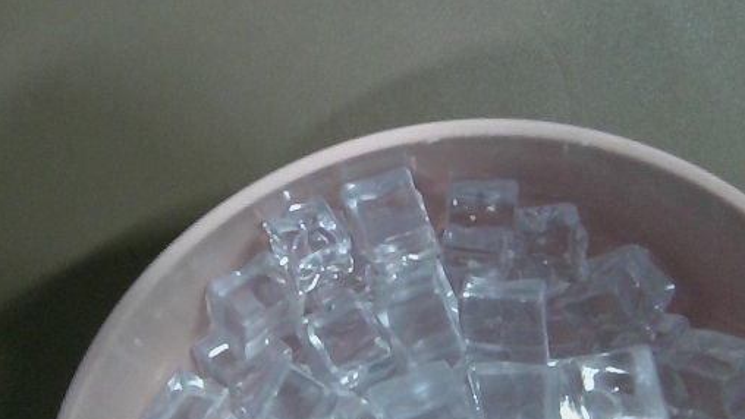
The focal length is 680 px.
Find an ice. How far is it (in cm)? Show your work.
Location: (500, 309)
Edges: (461, 320), (544, 320)
Size in pixels = 544 - 461 = 83 px
Actual size ≈ 2.4 cm
Depth = focal length * actual size / size in pixels = 680 * 2.4 / 83 = 19.7 cm
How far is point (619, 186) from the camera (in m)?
0.167
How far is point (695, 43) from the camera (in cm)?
23.7
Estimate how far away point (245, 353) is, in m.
0.204
